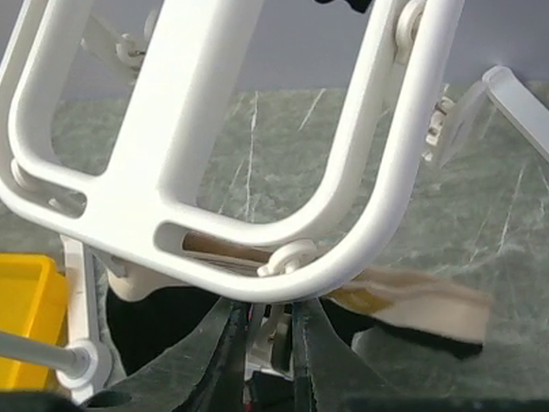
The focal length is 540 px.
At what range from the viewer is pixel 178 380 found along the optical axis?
8.2cm

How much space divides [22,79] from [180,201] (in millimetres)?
71

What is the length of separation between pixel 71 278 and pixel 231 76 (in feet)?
1.931

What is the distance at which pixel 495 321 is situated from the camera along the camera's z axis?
490 millimetres

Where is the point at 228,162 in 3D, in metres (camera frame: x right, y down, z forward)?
(-0.057, -0.054, 0.681)

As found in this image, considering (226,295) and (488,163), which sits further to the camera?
(488,163)

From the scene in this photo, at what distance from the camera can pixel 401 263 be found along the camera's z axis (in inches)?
21.54

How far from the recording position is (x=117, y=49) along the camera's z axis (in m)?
0.187

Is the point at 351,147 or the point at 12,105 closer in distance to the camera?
the point at 351,147

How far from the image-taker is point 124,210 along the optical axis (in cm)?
14.0

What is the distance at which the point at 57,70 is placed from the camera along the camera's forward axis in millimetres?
172

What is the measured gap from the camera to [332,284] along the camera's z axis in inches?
4.46

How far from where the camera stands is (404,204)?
112 mm

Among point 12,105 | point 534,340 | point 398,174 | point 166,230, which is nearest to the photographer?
point 398,174

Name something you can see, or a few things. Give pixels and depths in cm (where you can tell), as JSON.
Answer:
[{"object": "tan waistband", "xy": [430, 303]}, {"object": "small white clip", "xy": [276, 328], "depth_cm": 13.7}]

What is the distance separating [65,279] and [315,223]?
60.5 cm

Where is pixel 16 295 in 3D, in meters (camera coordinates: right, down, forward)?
(-0.341, 0.119, 0.709)

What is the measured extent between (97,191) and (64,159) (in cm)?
69.8
